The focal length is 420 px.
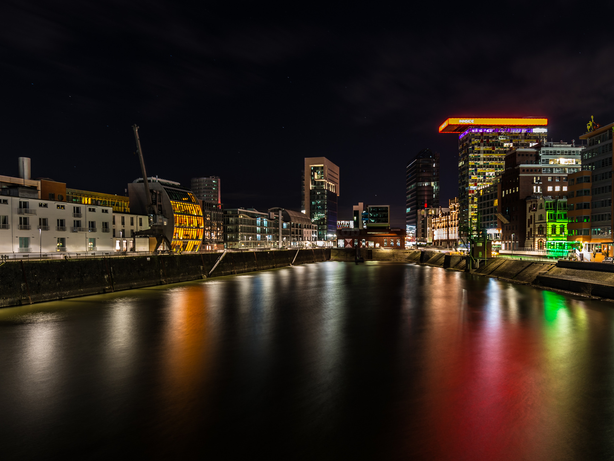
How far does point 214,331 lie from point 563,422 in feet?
73.6

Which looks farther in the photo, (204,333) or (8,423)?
(204,333)

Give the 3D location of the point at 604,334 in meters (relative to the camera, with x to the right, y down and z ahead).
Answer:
(19.88, 6.94, 26.30)

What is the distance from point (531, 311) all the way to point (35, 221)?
212 feet

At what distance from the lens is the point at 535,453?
11851 mm

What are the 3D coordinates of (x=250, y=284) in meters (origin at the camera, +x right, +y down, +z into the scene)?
(-8.12, 8.09, 63.51)

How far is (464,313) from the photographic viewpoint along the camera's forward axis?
37.0 meters

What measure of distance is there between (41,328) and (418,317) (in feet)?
92.5

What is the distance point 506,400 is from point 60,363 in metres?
21.3

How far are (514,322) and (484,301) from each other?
39.9 ft

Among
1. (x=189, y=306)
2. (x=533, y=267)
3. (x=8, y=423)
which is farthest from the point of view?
(x=533, y=267)

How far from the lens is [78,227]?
7058cm

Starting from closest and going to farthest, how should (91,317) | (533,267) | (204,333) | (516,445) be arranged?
1. (516,445)
2. (204,333)
3. (91,317)
4. (533,267)

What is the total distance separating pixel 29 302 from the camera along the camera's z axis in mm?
40425

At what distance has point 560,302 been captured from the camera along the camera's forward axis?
40881 mm

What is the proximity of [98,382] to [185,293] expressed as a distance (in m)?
33.3

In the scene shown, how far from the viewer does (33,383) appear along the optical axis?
62.8 ft

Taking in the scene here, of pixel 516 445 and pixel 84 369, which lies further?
pixel 84 369

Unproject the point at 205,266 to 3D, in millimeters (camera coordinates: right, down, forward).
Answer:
(-17031, 6293, 73665)

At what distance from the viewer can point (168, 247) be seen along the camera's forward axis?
81.9 metres

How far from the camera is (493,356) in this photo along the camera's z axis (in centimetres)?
2245

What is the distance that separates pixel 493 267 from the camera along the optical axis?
246 feet

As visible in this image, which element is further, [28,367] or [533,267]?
[533,267]
